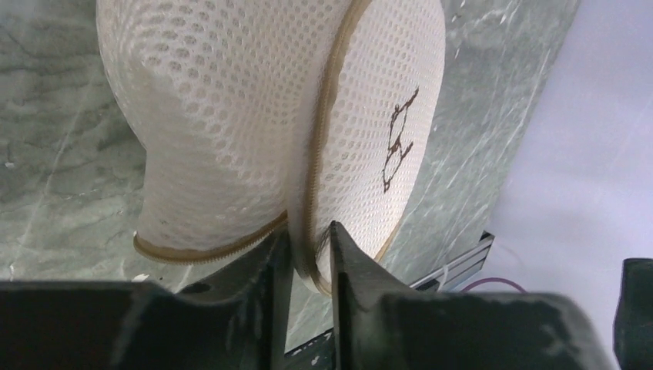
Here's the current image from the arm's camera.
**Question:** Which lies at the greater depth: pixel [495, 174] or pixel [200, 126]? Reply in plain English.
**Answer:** It's pixel [495, 174].

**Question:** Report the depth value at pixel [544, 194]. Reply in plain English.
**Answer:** Looks like 526 mm.

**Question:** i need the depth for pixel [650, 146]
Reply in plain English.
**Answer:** It's about 427 mm away.

